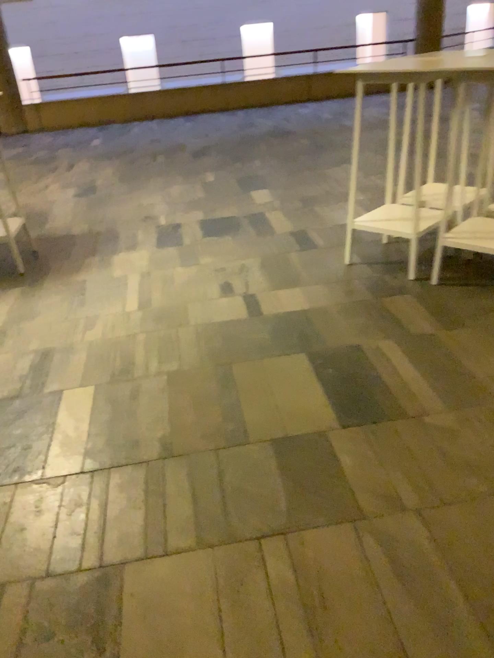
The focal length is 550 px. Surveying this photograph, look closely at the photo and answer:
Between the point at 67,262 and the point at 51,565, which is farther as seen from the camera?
the point at 67,262

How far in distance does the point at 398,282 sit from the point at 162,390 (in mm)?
1636

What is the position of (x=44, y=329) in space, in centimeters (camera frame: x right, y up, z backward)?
(-117, -4, -317)

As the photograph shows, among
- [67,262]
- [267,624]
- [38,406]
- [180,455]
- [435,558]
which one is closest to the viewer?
[267,624]

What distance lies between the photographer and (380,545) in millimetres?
1689

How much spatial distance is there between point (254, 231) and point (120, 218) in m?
1.31

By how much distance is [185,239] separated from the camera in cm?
431

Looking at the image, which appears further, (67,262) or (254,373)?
(67,262)

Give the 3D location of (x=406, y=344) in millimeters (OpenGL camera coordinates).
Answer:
(789, -111, -2691)

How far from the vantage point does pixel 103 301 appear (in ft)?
11.3

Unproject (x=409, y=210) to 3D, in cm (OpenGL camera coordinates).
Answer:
(107, 73, -360)

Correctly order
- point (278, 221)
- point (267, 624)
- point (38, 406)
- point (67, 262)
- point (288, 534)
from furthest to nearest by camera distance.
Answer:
point (278, 221) → point (67, 262) → point (38, 406) → point (288, 534) → point (267, 624)

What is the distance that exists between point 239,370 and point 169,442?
1.82ft

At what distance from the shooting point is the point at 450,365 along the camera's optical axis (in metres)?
2.50

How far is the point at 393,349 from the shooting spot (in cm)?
266

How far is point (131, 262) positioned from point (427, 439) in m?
2.58

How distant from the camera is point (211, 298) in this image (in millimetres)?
3350

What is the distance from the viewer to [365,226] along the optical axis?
3463mm

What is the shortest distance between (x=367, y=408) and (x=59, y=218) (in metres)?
3.71

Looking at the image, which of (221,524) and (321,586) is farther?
(221,524)

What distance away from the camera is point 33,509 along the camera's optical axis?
1947 mm

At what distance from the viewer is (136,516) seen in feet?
6.14

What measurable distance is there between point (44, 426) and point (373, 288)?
1991 millimetres
